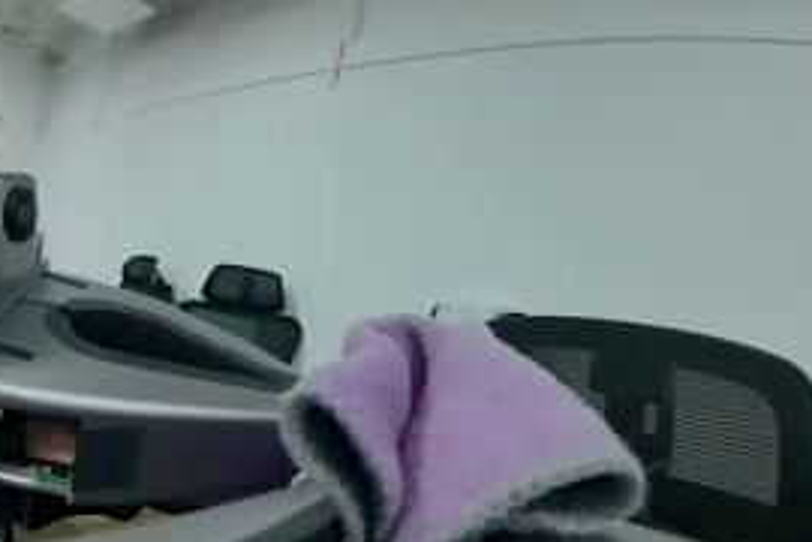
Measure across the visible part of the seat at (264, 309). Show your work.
True size ≈ 43.4 cm
Opposite edges: (209, 280), (302, 329)
Size in pixels = √((302 − 209)² + (329 − 280)²) = 105 px
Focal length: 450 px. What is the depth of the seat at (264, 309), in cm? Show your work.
Distance = focal length × true size ÷ size in pixels = 450 × 43.4 ÷ 105 = 186.0 cm
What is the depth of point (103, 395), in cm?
9.2
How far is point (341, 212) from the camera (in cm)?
179.5
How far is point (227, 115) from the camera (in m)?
2.265
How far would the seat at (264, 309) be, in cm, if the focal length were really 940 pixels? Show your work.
Distance = focal length × true size ÷ size in pixels = 940 × 43.4 ÷ 105 = 388.5 cm
